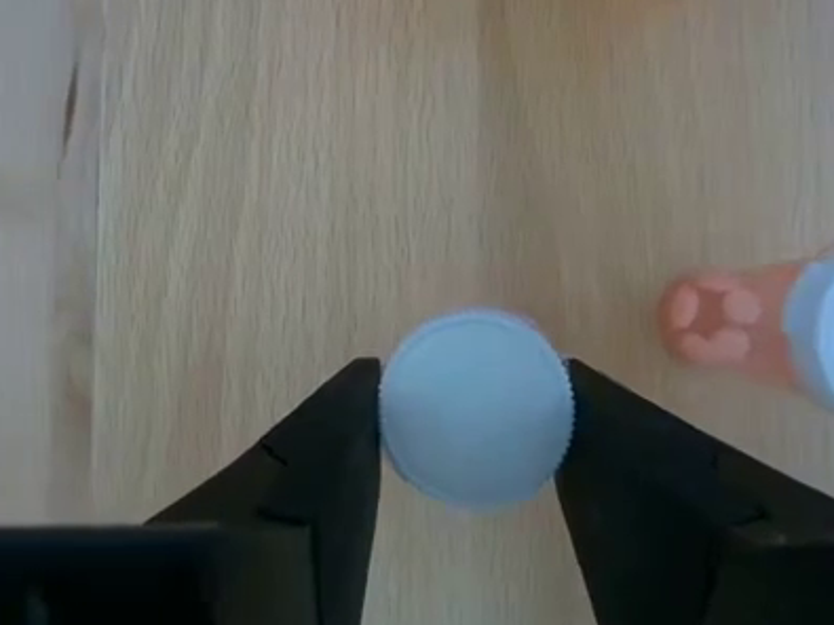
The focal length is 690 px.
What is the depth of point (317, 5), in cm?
15.5
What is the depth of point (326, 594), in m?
0.068
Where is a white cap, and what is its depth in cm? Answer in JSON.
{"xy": [476, 391], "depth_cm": 9.0}
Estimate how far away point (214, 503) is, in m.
0.063
